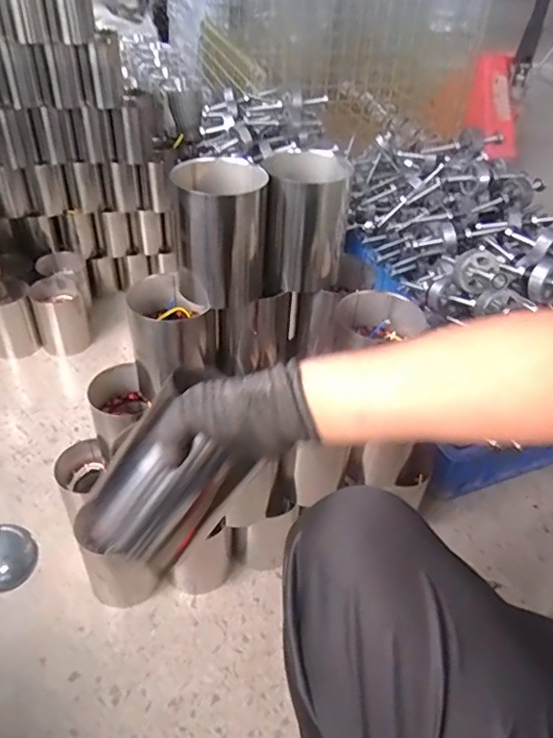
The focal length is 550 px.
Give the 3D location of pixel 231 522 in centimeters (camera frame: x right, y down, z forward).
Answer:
(-7.1, 24.3, 87.8)

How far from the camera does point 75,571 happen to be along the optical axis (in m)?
0.95

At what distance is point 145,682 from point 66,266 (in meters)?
1.02

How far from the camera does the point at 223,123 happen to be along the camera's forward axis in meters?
1.48

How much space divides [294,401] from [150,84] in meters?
1.54

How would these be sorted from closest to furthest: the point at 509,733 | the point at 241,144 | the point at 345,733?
the point at 509,733 → the point at 345,733 → the point at 241,144

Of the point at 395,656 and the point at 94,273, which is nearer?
the point at 395,656

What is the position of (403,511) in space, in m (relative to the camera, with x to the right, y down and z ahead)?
(0.113, 0.127, 0.492)

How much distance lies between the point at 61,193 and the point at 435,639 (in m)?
1.35

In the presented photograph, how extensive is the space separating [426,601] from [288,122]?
1.31 m

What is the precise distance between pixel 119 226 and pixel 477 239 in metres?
0.92

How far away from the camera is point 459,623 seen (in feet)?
1.40

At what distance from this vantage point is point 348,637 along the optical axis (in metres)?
0.43

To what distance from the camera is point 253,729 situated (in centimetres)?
78.4

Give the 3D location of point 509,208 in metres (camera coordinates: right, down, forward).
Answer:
(0.548, -0.378, 1.303)

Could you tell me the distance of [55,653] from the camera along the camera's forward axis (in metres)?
0.85

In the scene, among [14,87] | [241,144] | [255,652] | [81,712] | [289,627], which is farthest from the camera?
[241,144]

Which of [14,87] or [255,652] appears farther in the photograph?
[14,87]

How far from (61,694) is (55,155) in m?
1.15

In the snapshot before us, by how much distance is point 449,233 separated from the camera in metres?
1.28

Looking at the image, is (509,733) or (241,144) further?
(241,144)

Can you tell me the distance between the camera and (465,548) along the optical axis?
1.03m

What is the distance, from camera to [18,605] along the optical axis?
2.948 ft
